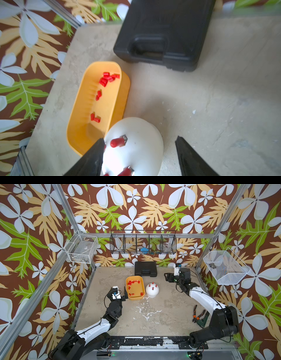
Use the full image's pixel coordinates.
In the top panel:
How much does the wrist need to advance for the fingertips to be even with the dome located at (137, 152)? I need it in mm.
30

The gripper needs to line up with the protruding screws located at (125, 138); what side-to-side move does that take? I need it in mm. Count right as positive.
-25

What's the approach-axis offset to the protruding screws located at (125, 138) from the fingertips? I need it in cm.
4.5

